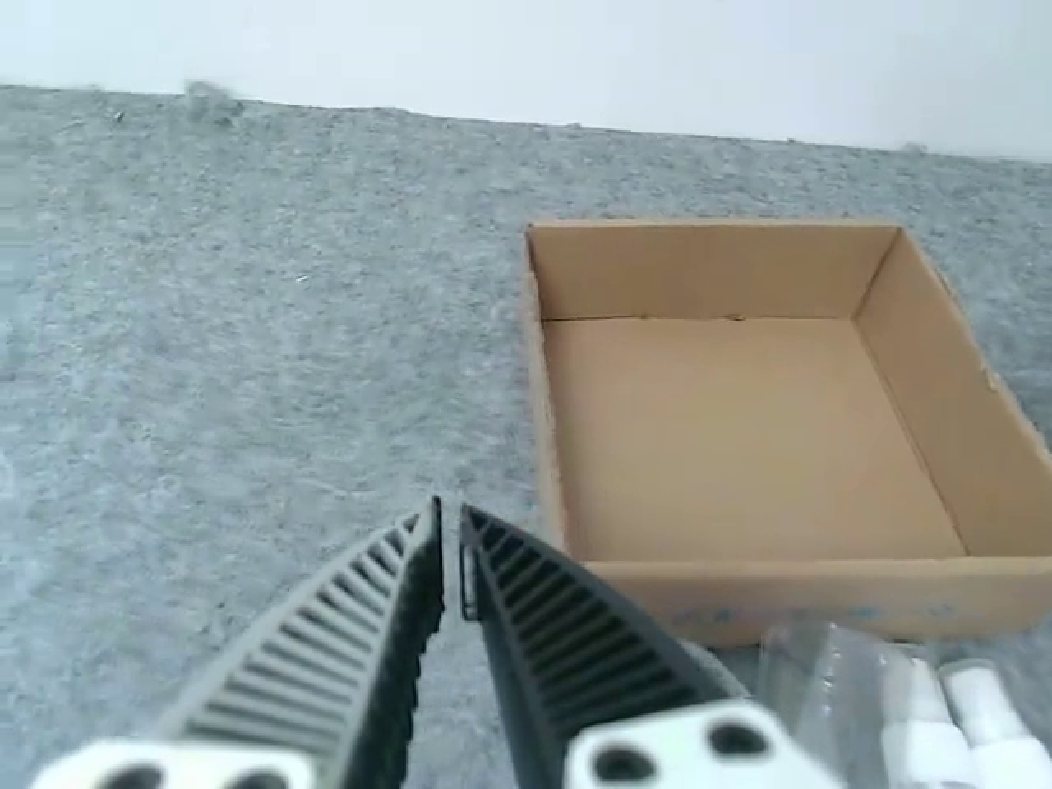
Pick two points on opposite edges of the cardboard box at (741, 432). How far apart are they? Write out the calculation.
True size ≈ 16.1 cm
Endpoints: (538, 432), (1036, 432)
Apparent size = 1036 − 538 = 498 px
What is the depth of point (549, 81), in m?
0.425
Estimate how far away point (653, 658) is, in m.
0.089
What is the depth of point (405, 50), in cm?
41.7
